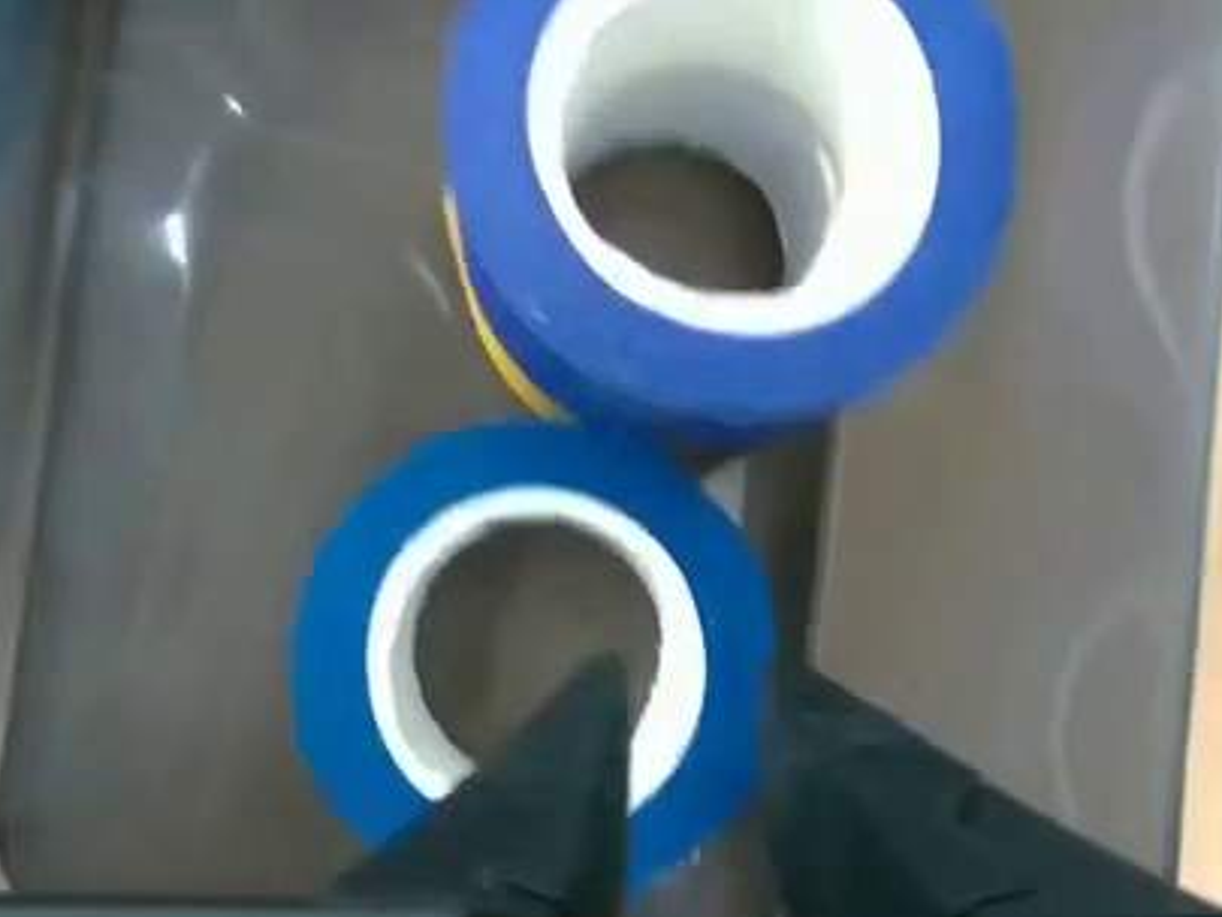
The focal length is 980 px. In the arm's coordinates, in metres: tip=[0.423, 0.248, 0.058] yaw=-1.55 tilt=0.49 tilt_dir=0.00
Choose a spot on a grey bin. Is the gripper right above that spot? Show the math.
Grey bin: at (76, 342)
Where the gripper would land: (696, 718)
Offset right in the picture ≈ -0.090 m
Offset up in the picture ≈ 0.055 m
Picture right, in the arm's axes = (cos(yaw), sin(yaw)) = (cos(-1.55), sin(-1.55)) = (0.021, -1.000)
Picture up, in the arm's axes = (-sin(yaw), cos(yaw)) = (1.000, 0.021)
Move = offset right × picture right + offset up × picture up = -0.090 × (0.021, -1.000) + 0.055 × (1.000, 0.021) = (0.053, 0.091) m
Goal = tip + move = (0.423, 0.248) + (0.053, 0.091) = (0.476, 0.339) m
Length of the move = √(0.053² + 0.091²) = 0.105 m
Lined up (within 0.02 m)? 0.105 ≥ 0.02, so no
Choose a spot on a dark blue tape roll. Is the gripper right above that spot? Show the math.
Dark blue tape roll: at (472, 463)
Where the gripper would land: (696, 718)
Offset right in the picture ≈ -0.026 m
Offset up in the picture ≈ 0.032 m
Picture right, in the arm's axes = (cos(yaw), sin(yaw)) = (cos(-1.55), sin(-1.55)) = (0.021, -1.000)
Picture up, in the arm's axes = (-sin(yaw), cos(yaw)) = (1.000, 0.021)
Move = offset right × picture right + offset up × picture up = -0.026 × (0.021, -1.000) + 0.032 × (1.000, 0.021) = (0.031, 0.027) m
Goal = tip + move = (0.423, 0.248) + (0.031, 0.027) = (0.454, 0.275) m
Length of the move = √(0.031² + 0.027²) = 0.041 m
Lined up (within 0.02 m)? 0.041 ≥ 0.02, so no
